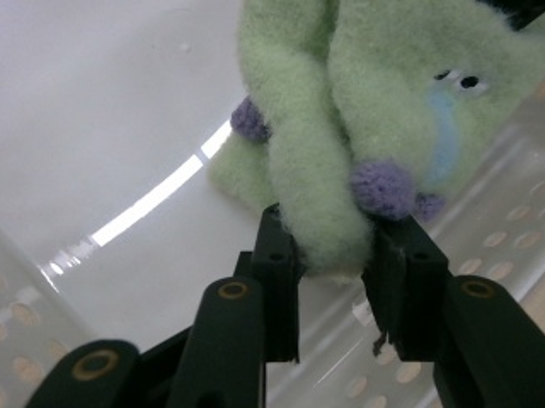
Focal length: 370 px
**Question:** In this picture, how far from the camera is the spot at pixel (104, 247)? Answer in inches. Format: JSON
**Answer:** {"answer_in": 5.7}

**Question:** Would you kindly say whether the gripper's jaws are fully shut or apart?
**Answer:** They are apart.

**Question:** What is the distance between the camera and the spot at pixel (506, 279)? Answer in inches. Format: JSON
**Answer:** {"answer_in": 6.1}

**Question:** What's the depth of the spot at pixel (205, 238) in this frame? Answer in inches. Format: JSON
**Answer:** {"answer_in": 5.8}

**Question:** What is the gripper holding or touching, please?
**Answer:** A fuzzy green plush toy.

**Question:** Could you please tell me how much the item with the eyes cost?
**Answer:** I'm sorry, but the photo can't show what it cost.

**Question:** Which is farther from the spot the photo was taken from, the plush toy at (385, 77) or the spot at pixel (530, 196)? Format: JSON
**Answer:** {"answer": "spot at pixel (530, 196)"}

